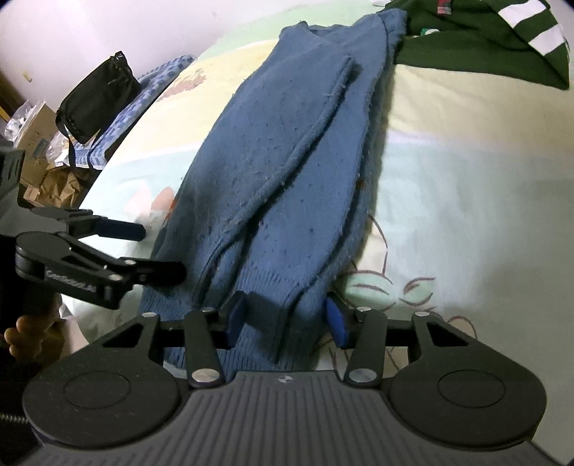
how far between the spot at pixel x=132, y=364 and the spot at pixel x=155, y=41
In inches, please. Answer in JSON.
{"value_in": 40.1}
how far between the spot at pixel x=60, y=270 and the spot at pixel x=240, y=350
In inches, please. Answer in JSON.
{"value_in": 4.5}
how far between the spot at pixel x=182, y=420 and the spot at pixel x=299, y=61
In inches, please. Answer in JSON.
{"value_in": 12.8}
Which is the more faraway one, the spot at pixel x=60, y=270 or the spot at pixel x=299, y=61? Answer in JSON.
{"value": "spot at pixel x=299, y=61"}
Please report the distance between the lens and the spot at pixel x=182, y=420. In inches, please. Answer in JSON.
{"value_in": 1.6}
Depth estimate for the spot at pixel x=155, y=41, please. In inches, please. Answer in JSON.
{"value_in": 26.1}
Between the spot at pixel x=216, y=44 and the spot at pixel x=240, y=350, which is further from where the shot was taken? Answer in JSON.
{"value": "spot at pixel x=216, y=44"}
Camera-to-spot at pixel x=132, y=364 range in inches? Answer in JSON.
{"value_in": 2.1}
